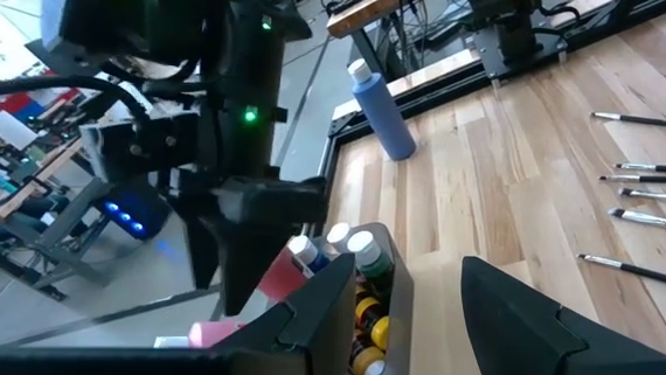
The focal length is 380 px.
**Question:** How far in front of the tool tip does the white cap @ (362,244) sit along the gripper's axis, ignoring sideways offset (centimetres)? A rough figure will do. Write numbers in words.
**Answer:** Twenty-four centimetres

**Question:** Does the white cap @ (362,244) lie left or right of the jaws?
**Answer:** Left

